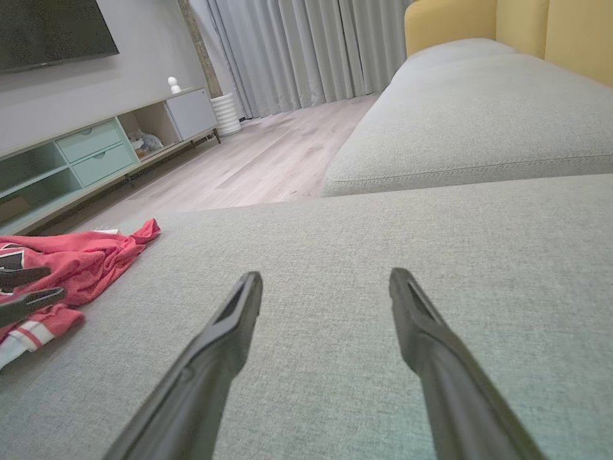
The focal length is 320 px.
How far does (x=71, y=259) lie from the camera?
0.955 feet

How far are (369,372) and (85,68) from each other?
9.459 ft

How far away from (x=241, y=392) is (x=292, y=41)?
3.823 m

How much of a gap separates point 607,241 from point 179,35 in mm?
3665

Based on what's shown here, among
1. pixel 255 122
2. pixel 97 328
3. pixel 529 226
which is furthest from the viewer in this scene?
pixel 255 122

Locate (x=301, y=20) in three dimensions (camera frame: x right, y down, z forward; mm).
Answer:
(-50, -2081, 3282)

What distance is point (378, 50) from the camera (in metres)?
3.180

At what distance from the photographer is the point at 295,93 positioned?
144.03 inches

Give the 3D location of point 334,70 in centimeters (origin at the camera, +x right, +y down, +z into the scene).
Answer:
(30.0, -165.1, 339.9)

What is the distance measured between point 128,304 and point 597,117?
64.4cm

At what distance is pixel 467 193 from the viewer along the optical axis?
0.300 meters

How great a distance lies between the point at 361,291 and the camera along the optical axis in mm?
202

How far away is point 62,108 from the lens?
2.121 metres

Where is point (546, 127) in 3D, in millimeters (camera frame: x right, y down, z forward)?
(350, -150, 450)

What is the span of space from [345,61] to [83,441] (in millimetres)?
3686

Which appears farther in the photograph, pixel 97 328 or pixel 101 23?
pixel 101 23

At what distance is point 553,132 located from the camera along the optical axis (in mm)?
437

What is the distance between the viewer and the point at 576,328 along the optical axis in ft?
0.454

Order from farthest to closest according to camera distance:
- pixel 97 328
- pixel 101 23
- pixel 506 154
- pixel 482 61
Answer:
pixel 101 23
pixel 482 61
pixel 506 154
pixel 97 328

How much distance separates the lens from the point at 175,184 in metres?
2.165

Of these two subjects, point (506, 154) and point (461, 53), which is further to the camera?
point (461, 53)

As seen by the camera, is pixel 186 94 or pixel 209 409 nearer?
pixel 209 409

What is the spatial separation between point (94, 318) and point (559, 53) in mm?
1381
